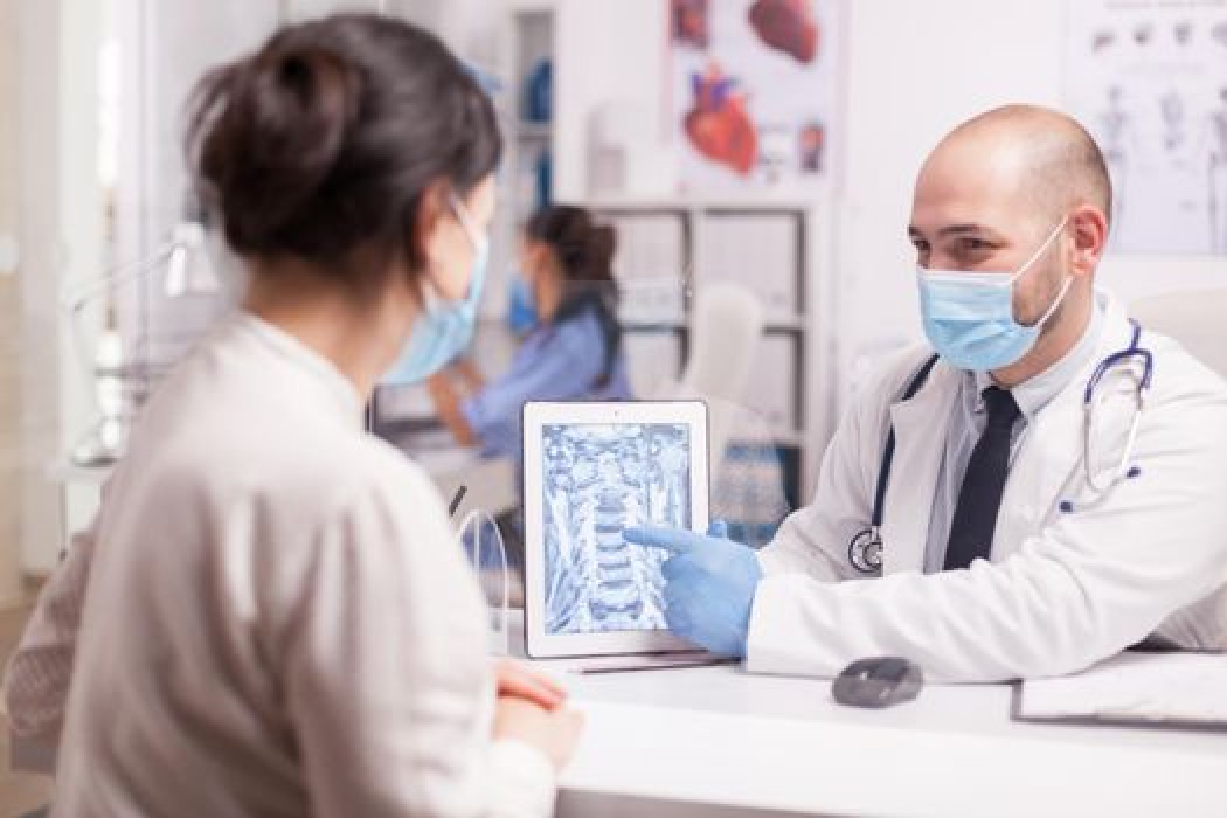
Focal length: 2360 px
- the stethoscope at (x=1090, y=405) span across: 21 cm
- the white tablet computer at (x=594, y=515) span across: 17 cm
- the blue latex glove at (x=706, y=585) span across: 10 cm
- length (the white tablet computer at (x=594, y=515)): 24 cm
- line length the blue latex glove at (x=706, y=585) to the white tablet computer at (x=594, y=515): 14 cm
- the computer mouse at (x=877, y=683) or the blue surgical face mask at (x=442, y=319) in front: The blue surgical face mask
